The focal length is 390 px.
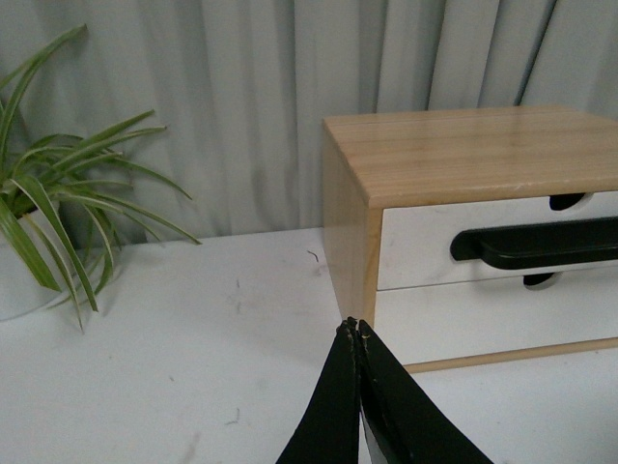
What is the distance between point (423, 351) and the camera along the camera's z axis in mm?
385

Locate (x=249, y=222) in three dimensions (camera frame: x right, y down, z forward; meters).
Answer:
(-0.099, -0.025, 0.651)

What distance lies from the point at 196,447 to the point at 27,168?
0.402 m

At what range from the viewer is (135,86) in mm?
505

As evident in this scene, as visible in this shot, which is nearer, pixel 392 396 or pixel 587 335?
pixel 392 396

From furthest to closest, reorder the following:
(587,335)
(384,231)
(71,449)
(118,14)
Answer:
1. (118,14)
2. (587,335)
3. (71,449)
4. (384,231)

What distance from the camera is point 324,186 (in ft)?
1.728

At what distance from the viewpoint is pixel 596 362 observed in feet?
1.355

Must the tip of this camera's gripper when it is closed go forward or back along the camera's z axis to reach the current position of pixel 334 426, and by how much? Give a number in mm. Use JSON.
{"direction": "back", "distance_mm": 36}

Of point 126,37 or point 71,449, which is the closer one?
point 71,449

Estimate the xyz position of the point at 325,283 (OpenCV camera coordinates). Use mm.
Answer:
(24, 65, 545)

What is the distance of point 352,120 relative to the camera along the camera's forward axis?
1.601 ft

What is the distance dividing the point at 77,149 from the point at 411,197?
0.444 meters

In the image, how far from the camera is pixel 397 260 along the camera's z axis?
31.9 cm

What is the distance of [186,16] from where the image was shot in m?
0.475

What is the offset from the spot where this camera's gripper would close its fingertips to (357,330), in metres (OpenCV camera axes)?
(0.003, 0.001, -0.008)

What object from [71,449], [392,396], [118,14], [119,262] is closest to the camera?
[392,396]

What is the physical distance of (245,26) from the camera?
47.9cm

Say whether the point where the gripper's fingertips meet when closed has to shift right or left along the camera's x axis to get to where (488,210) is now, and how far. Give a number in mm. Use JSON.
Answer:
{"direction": "right", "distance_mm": 134}

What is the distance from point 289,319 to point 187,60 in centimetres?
36.0

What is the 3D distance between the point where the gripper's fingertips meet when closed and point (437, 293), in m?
0.267

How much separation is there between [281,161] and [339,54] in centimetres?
17.4

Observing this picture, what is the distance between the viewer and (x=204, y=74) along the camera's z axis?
1.692 ft

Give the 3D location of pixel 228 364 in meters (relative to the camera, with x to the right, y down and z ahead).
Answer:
(-0.088, 0.139, 0.420)

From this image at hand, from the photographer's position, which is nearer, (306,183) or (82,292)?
(82,292)

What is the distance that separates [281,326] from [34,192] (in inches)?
12.21

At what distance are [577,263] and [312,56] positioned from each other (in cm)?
38.4
